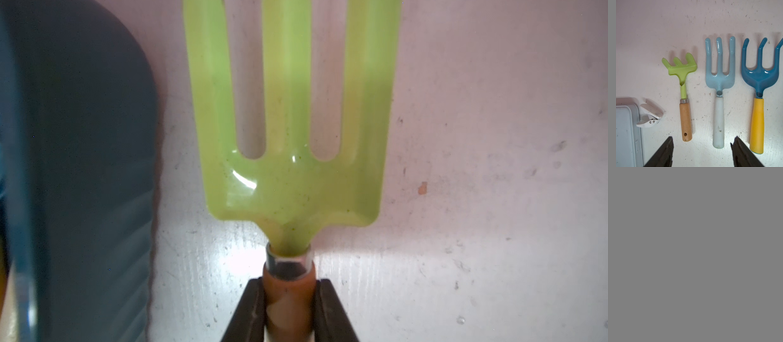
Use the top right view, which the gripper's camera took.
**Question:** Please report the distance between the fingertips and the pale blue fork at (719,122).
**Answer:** roughly 4.7 inches

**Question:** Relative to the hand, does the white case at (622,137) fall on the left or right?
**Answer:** left

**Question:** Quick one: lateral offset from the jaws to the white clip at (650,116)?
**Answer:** left: 4.8 inches

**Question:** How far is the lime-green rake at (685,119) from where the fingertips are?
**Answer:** roughly 5.2 inches

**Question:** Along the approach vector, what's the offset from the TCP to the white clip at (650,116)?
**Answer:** roughly 4.7 inches

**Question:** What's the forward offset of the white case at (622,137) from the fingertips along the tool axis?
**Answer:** roughly 4.0 inches

